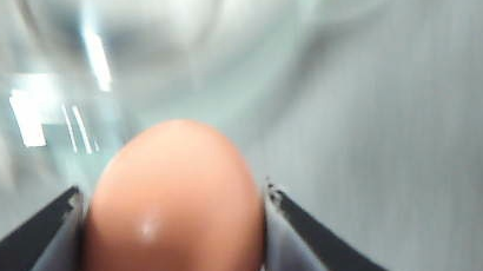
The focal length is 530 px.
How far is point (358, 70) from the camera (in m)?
0.346
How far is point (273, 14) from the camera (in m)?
0.225
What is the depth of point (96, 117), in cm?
22.8
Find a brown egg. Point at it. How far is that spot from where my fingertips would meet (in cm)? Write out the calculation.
Where the fingertips would meet: pixel (178, 199), depth ≈ 13.4 cm
Brown egg: pixel (173, 240), depth ≈ 10.2 cm
Ahead = object depth - fingertip depth = 10.2 - 13.4 = -3.2 cm
Right of the fingertips ≈ -0.1 cm
Down from the fingertips ≈ 0.2 cm
Total distance = √(ahead² + right² + down²) = √((-3.2)² + (-0.1)² + 0.2²) = 3.2 cm
